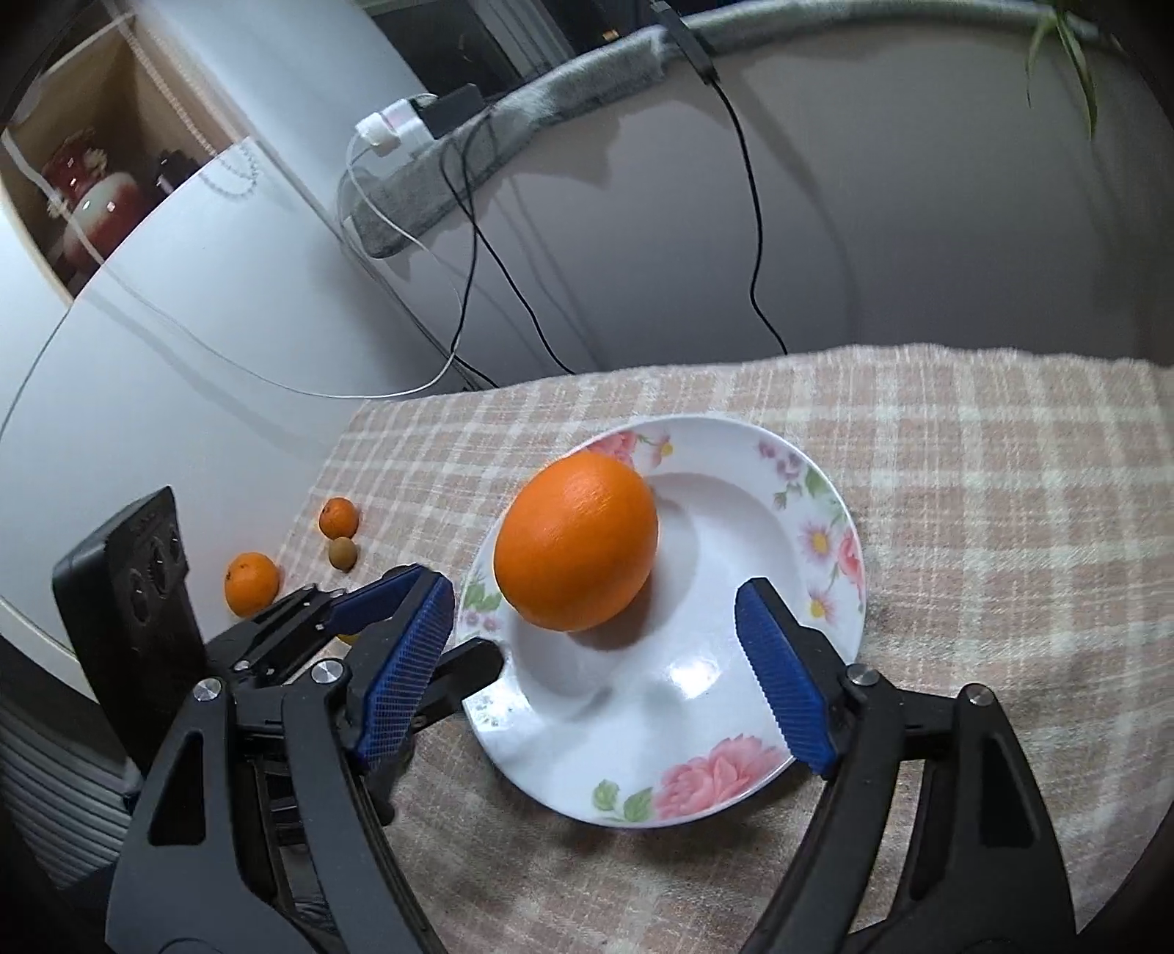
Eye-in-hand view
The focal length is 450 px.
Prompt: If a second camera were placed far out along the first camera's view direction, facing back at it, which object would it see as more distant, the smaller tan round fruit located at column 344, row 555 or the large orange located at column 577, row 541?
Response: the large orange

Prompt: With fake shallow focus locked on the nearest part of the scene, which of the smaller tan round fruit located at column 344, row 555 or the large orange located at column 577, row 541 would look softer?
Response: the smaller tan round fruit

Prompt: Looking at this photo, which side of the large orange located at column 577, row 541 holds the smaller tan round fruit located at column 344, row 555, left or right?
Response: left

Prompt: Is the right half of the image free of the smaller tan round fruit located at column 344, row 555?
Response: yes

